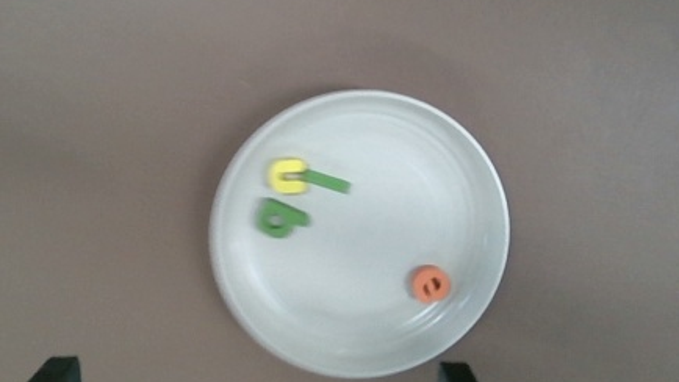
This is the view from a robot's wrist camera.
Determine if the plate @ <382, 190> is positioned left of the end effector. no
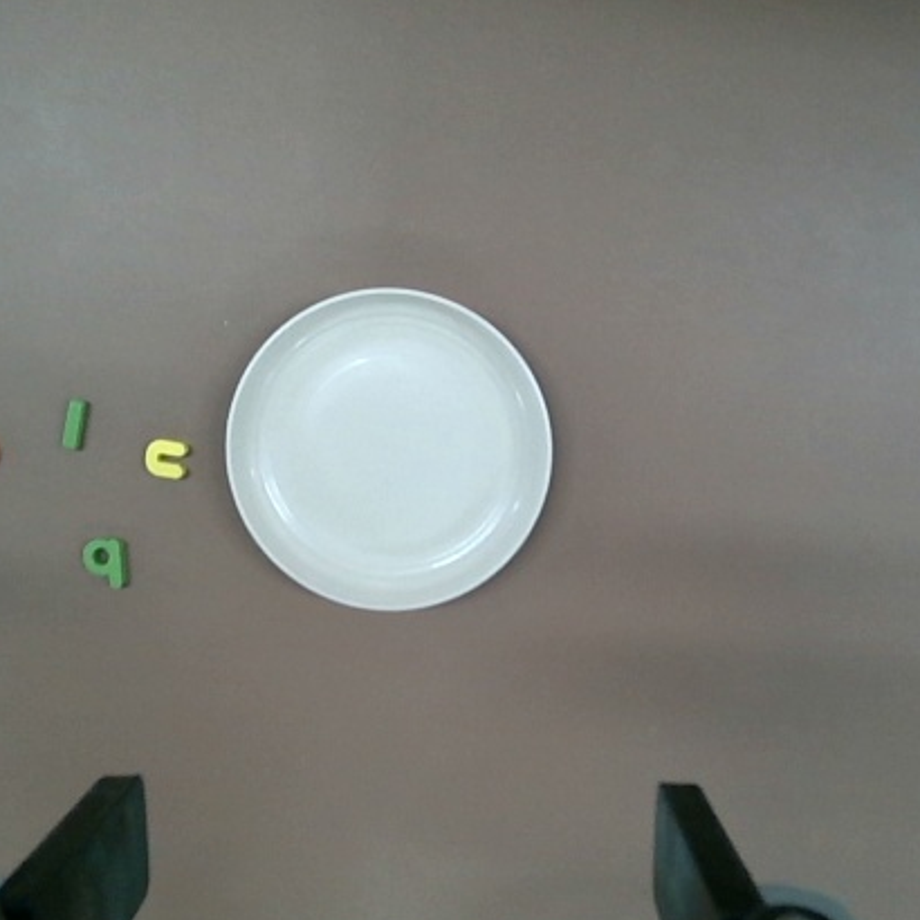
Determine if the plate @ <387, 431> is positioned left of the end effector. yes
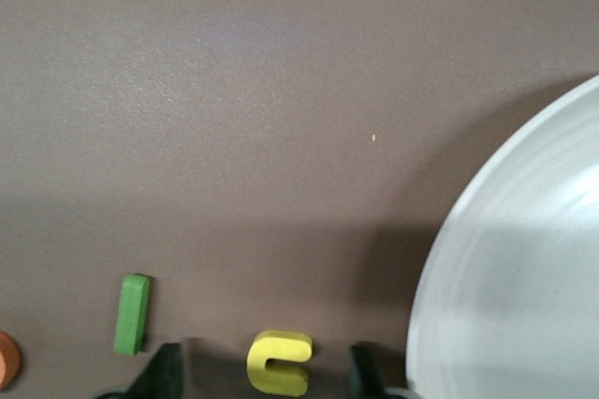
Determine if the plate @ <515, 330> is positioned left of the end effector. no
